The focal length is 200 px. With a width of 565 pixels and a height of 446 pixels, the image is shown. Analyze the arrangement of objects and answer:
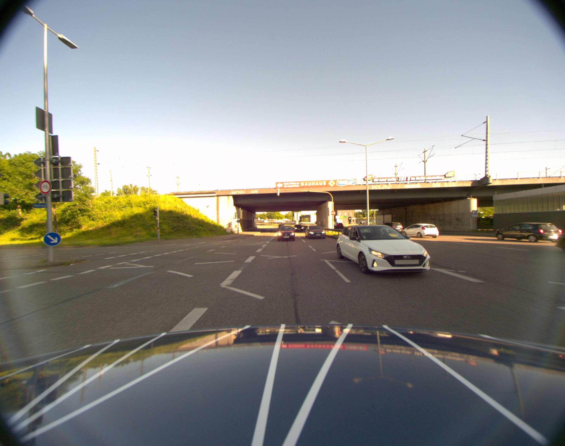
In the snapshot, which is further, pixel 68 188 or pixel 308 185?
pixel 308 185

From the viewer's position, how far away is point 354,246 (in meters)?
6.71

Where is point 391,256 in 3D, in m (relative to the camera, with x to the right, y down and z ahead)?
(3.21, 0.94, 5.92)

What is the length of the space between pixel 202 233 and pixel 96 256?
14.5m

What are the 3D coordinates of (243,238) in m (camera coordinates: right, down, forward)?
(-5.00, 1.61, 24.58)

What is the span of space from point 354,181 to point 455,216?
55.3 feet

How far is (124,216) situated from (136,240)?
32.4 feet

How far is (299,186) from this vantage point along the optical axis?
3011 centimetres

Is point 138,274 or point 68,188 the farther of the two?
point 68,188

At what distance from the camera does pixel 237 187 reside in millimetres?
31427

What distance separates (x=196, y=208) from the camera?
32.4 m

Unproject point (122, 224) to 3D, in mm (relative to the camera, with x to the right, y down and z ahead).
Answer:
(-20386, -51, 25062)

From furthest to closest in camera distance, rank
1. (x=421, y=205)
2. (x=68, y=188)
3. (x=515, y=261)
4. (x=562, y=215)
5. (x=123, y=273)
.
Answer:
(x=421, y=205)
(x=562, y=215)
(x=68, y=188)
(x=515, y=261)
(x=123, y=273)

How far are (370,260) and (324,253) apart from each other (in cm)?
476

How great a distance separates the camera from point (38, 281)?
21.3 feet

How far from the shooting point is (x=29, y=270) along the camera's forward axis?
7.46m

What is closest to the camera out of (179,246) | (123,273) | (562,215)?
(123,273)

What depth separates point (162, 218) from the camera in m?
25.7

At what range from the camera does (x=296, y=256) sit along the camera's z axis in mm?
9887

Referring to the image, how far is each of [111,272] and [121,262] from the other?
2462mm

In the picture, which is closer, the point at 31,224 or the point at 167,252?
the point at 167,252

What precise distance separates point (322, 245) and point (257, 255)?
19.7ft

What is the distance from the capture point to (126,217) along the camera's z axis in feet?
84.2
